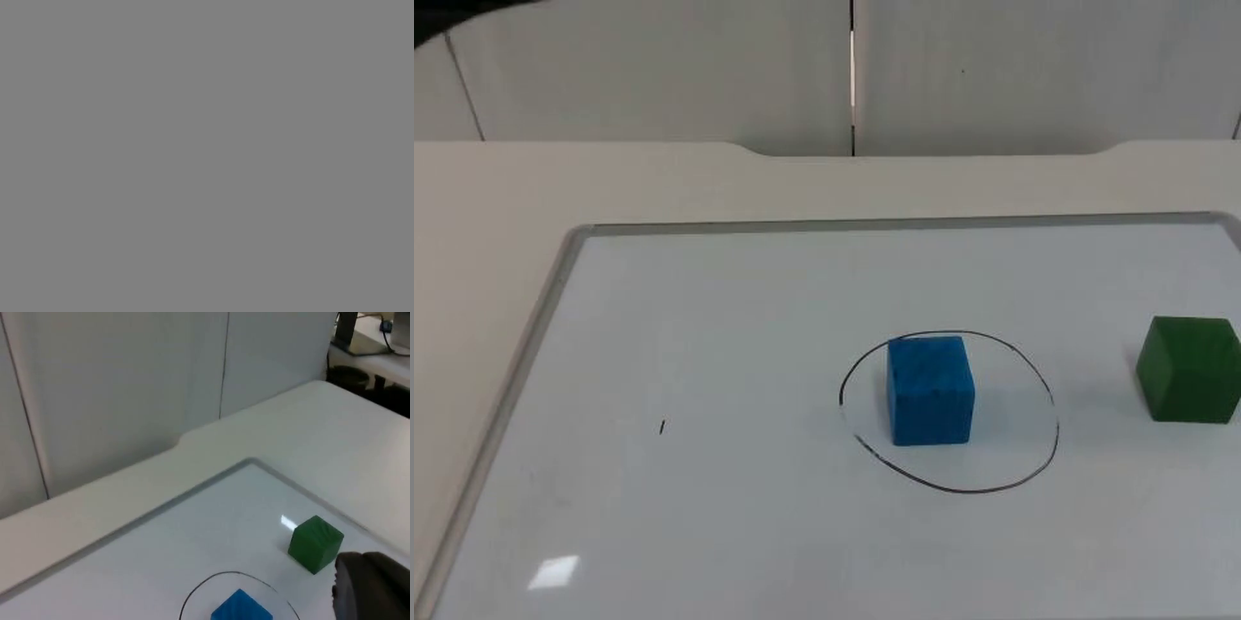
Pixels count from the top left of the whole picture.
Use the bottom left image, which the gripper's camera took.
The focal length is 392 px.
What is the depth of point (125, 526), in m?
0.601
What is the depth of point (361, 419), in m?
0.933
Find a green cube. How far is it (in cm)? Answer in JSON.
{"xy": [315, 545], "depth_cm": 53.1}
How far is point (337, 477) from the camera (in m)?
0.745
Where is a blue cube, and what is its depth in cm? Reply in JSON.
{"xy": [241, 609], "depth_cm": 43.7}
